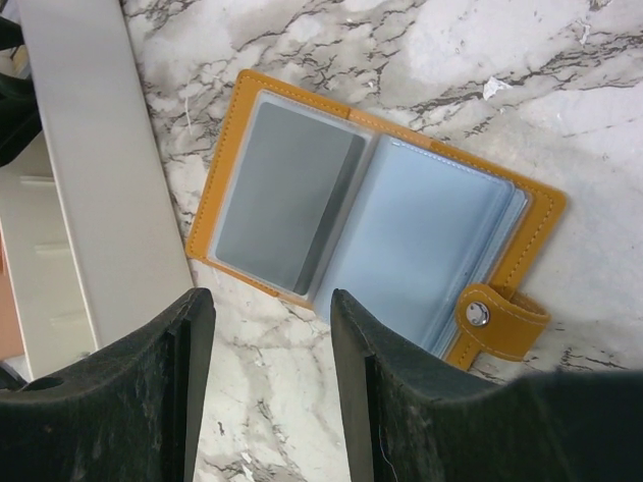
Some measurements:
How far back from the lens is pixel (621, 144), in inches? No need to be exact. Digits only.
6
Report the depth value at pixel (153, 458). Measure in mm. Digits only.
81
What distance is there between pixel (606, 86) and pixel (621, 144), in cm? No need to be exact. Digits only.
2
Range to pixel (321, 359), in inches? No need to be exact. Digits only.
10
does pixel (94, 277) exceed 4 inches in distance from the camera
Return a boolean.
True
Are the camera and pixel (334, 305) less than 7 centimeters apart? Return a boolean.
False
